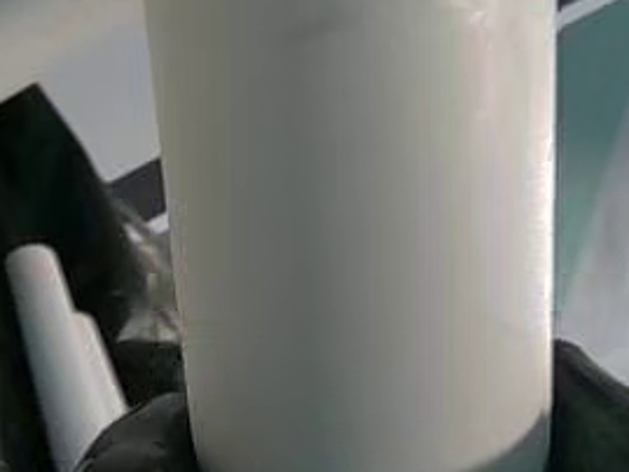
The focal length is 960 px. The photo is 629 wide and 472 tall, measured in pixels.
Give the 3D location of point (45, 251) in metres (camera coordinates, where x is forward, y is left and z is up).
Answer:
(0.521, 0.151, -0.009)

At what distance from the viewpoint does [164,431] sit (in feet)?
0.273

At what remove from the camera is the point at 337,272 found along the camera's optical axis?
7.1cm

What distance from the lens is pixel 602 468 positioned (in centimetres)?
7.5

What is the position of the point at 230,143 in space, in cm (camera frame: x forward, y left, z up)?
(7.3, 0.7, 0.7)

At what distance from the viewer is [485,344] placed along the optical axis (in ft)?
0.241

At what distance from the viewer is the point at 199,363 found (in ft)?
0.260

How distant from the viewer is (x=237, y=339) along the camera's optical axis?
0.246ft

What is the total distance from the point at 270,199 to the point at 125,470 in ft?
0.084

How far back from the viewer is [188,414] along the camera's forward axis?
0.286 feet

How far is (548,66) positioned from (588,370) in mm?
28

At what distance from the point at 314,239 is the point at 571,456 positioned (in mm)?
30

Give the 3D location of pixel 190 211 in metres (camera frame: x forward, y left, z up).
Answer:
(0.078, 0.010, 0.002)

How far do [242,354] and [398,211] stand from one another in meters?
0.017

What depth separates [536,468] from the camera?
79 mm

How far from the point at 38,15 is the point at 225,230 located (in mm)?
266

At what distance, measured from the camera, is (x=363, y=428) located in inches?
2.82
